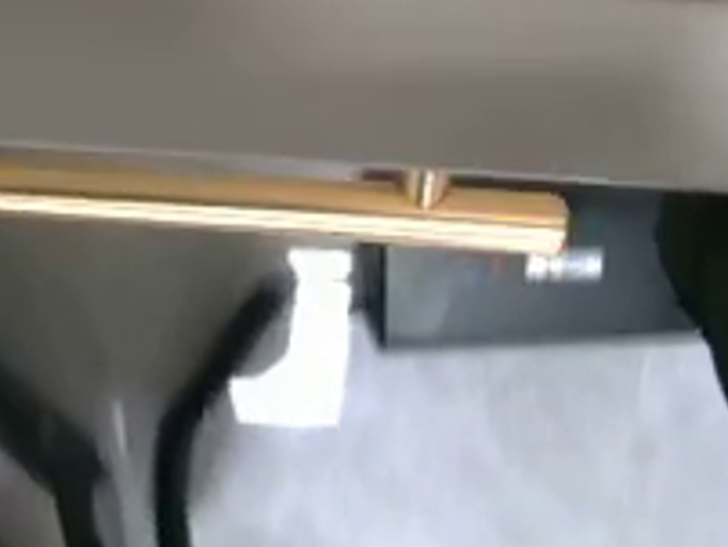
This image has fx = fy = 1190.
camera depth of the point at (233, 483)	73.3 cm
viewer distance to the point at (447, 353)	72.3 cm
depth at the point at (411, 316)	70.4 cm
depth at the point at (577, 335)	72.4 cm
